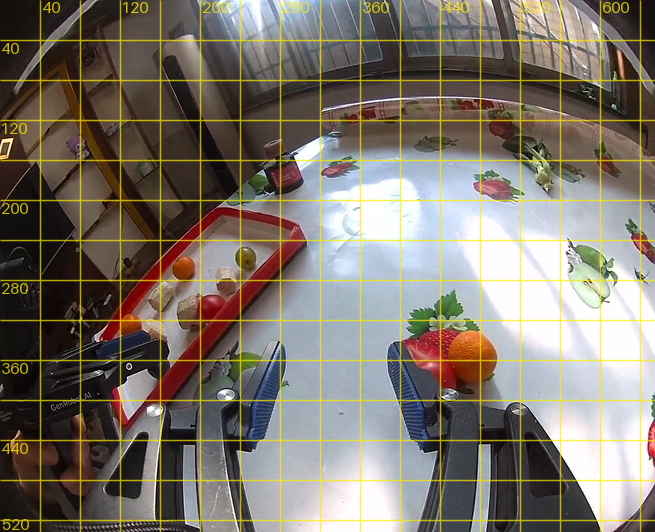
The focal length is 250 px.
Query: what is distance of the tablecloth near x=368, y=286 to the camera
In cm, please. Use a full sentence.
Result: Relative to the camera, the tablecloth near x=368, y=286 sits at a depth of 22.8 centimeters.
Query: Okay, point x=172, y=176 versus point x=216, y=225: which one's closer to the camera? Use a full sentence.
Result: Of the two, point x=172, y=176 and point x=216, y=225, the one nearest the camera is point x=216, y=225.
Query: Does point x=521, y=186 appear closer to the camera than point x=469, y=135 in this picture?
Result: Yep
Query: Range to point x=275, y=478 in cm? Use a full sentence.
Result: The picture puts point x=275, y=478 at a depth of 13.5 centimeters.
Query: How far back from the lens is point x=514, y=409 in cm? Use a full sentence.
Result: In this image, the depth of point x=514, y=409 is roughly 6.2 centimeters.
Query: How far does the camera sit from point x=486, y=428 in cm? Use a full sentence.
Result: From the lens, point x=486, y=428 is about 6.1 centimeters away.
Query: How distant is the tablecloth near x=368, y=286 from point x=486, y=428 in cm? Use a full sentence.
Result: Point x=486, y=428 and the tablecloth near x=368, y=286 are 17.3 centimeters apart.
